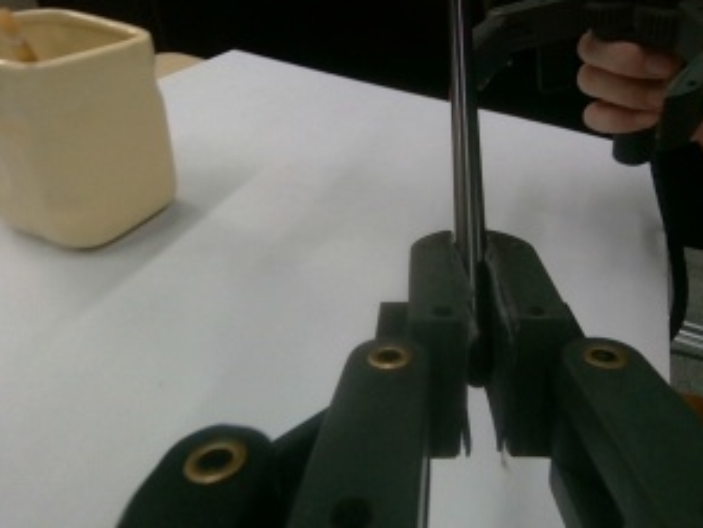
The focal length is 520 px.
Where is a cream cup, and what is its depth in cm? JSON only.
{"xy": [51, 124], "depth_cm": 24.6}
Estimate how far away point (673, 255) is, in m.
0.393
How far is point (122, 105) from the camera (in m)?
0.275
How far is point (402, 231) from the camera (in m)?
0.352
